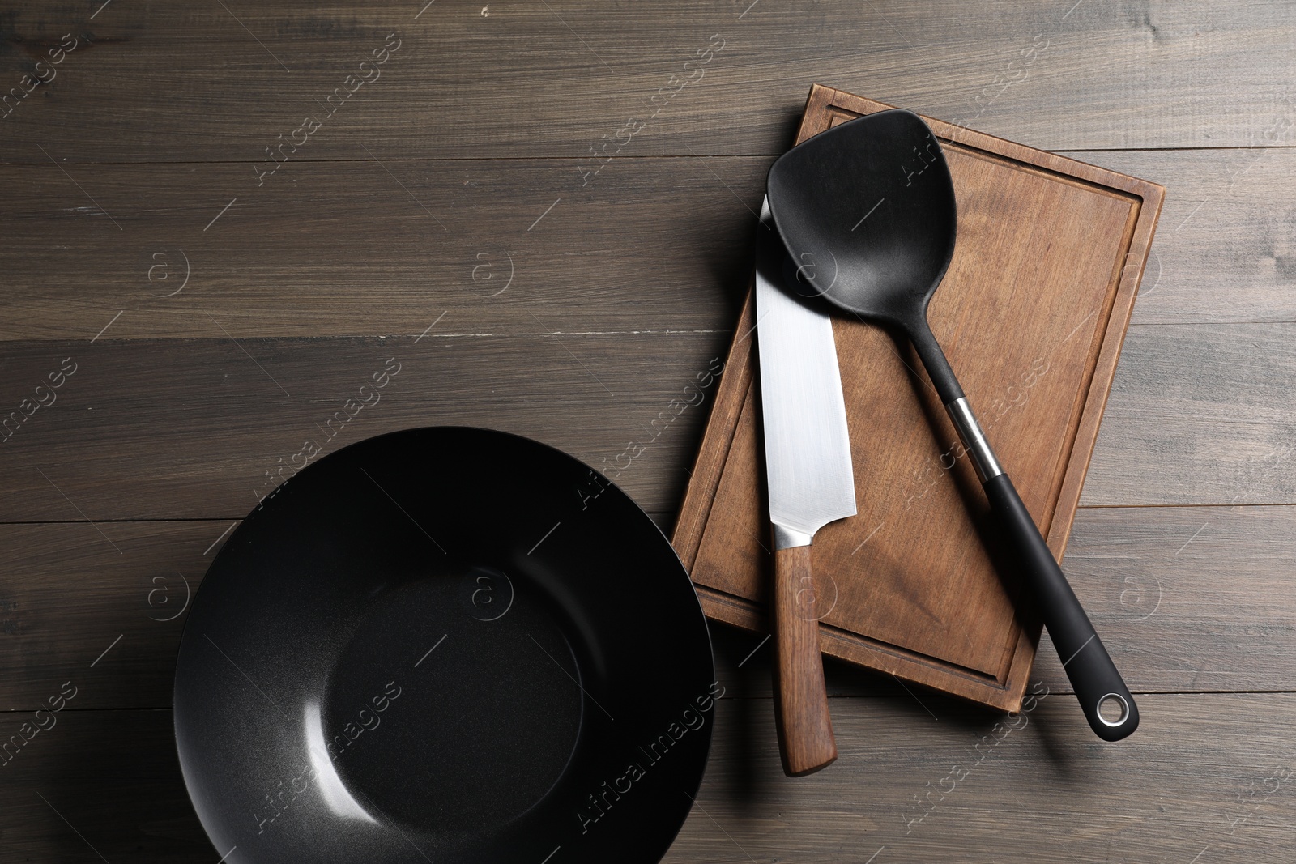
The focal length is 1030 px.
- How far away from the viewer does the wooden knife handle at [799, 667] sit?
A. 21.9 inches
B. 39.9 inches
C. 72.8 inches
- A. 21.9 inches
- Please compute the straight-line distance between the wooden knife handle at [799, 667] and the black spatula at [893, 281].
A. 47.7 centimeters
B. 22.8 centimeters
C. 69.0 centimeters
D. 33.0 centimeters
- B. 22.8 centimeters
